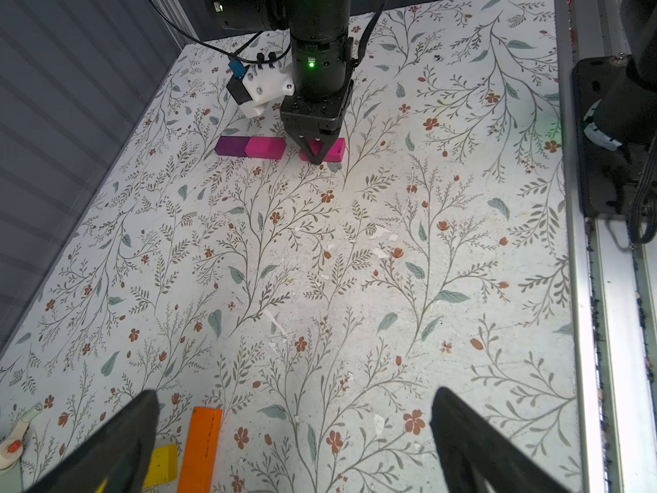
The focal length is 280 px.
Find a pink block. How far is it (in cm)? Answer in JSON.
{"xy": [266, 148], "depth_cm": 41.8}
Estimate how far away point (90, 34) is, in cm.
50.4
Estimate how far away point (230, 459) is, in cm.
27.6
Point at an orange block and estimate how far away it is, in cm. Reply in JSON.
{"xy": [206, 418], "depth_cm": 28.6}
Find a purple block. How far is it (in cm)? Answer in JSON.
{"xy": [231, 146], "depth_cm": 44.3}
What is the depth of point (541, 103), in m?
0.328
